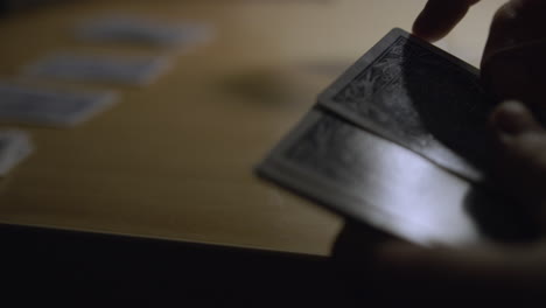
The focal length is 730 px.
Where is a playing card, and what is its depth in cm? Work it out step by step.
Pixel: (401, 151)
Opposite edges: (315, 106), (539, 232)
Apparent size = sqrt((539 - 315)^2 + (232 - 106)^2) = 257 px
Physical size: about 7.8 cm
Depth = focal length * physical size / apparent size = 730 * 7.8 / 257 = 22.2 cm
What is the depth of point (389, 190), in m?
0.212
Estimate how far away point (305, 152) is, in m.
0.218
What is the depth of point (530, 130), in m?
0.207
